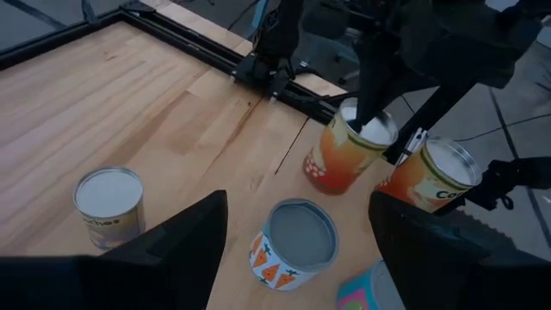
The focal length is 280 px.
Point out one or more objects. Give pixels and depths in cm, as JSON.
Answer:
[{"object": "orange can", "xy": [349, 155], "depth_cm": 31.6}]

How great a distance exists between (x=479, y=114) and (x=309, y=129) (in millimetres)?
3083

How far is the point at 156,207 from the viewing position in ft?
1.38

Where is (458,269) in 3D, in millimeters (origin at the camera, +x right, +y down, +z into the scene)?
(41, 26, 63)

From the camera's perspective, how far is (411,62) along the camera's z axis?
19.2cm

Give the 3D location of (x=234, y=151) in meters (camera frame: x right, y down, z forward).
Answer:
(-0.082, -0.011, 0.538)

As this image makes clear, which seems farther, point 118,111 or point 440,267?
point 118,111

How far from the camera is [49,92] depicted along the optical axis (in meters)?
0.48

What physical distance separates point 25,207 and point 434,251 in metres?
0.47

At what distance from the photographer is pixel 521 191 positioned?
94.74 inches

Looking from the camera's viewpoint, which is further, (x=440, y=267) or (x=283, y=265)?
(x=283, y=265)

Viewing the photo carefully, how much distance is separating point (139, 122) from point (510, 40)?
519 mm

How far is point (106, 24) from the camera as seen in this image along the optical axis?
2.115 feet

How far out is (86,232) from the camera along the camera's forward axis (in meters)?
0.37

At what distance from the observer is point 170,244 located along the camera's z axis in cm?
6.3

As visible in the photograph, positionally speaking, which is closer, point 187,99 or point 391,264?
point 391,264

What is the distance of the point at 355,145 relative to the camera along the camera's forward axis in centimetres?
30.6

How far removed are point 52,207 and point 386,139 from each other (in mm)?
436
